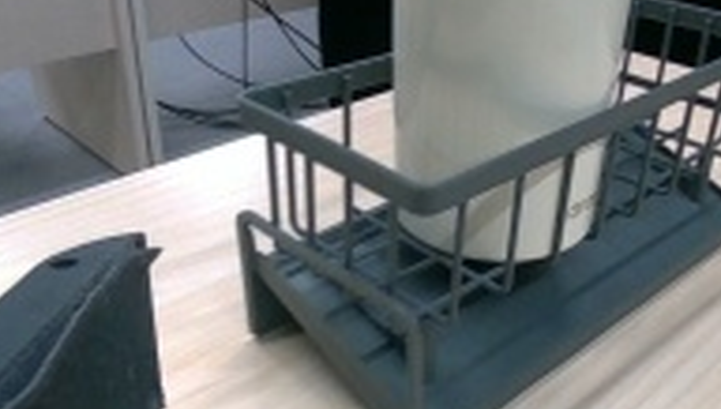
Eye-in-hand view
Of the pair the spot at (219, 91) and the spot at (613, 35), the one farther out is the spot at (219, 91).
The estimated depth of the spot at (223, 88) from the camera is 238 cm.
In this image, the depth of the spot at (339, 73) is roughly 31 cm.
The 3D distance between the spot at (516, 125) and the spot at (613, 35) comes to 4 cm.
